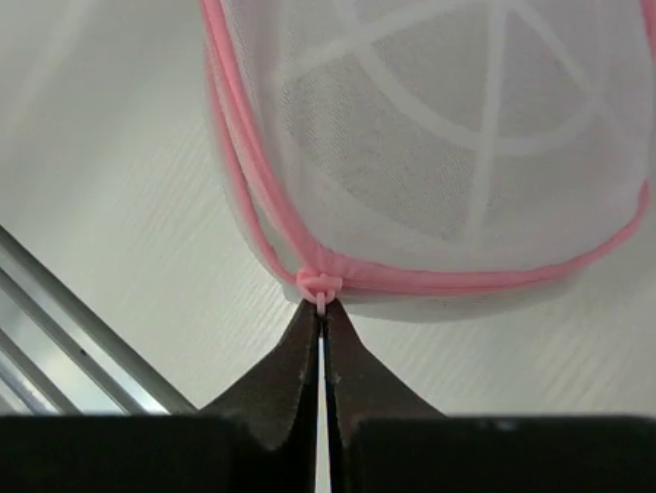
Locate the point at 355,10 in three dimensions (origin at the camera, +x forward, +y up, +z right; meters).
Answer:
(0.152, 0.063, 0.007)

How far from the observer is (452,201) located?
6.33 inches

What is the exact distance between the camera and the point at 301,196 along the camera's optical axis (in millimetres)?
146

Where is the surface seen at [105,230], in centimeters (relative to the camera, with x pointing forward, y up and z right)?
(33.3, 0.9, -13.0)

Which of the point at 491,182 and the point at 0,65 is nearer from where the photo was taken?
the point at 491,182

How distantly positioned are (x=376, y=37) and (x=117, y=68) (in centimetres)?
23.2

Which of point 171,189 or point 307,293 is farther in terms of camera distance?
point 171,189

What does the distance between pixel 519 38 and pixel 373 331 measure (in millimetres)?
155

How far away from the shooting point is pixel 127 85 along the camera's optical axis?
0.331m

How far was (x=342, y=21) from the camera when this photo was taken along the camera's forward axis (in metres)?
0.151

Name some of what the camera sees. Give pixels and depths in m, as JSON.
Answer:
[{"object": "laundry bag", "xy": [447, 100], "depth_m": 0.160}]

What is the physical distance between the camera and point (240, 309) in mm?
303

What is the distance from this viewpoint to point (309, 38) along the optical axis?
5.90 inches

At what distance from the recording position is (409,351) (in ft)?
0.896

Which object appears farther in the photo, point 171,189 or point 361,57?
point 171,189

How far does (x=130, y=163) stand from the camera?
1.077ft

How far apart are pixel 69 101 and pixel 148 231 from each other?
0.100 metres

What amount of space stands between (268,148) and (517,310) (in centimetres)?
16.1
